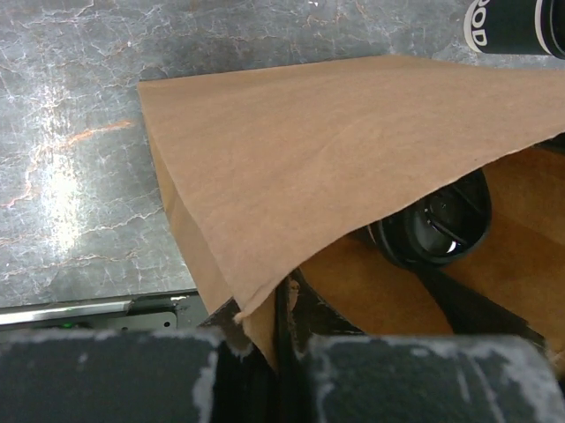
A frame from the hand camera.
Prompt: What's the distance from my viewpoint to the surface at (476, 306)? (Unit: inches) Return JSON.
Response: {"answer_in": 8.0}

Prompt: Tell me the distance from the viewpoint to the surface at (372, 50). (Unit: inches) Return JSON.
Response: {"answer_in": 15.6}

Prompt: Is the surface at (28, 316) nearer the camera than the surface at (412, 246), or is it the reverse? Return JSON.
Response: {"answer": "surface at (412, 246)"}

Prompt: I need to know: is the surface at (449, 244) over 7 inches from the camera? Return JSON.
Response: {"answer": true}

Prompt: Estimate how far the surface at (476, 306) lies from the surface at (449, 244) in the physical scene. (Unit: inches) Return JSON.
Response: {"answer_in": 1.7}

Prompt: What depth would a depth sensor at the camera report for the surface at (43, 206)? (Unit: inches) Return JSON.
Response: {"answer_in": 12.8}

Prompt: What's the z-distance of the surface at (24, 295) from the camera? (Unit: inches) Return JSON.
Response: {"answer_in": 13.3}

